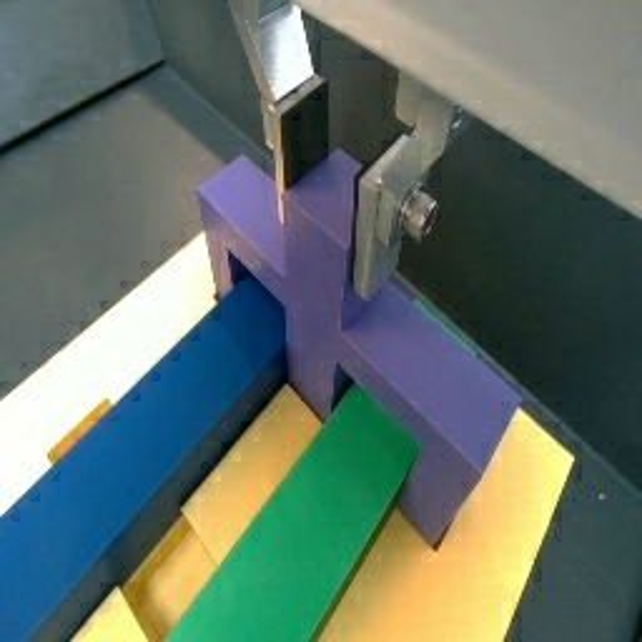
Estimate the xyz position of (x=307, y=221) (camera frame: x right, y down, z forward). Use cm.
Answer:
(-0.2, -2.7, 14.2)

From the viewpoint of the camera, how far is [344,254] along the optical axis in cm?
13.4

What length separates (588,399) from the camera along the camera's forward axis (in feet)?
0.834

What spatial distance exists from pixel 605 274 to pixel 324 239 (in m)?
0.188

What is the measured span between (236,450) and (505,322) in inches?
7.79

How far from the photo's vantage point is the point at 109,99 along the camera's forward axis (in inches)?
15.74

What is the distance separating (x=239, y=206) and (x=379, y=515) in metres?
0.124

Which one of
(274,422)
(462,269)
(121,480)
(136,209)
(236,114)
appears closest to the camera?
(121,480)

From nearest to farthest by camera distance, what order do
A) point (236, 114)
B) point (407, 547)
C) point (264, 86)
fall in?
point (264, 86) → point (407, 547) → point (236, 114)

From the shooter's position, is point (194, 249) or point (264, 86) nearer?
point (264, 86)

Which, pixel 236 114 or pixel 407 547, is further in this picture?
pixel 236 114

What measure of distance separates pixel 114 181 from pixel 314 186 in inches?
10.79

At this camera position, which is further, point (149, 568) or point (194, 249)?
point (194, 249)

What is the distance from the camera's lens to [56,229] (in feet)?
1.045

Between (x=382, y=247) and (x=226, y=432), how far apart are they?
0.329ft

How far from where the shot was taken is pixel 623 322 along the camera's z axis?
0.228m

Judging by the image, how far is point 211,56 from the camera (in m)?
0.372

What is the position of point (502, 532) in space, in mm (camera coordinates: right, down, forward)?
(89, 75, 182)

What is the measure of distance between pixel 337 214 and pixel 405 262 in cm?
19.0

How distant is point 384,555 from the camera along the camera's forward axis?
0.175 m

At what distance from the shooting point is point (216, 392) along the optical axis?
176mm

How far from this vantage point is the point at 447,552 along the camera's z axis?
177mm

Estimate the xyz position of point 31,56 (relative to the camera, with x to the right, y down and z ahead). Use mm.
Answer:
(-266, -187, 365)
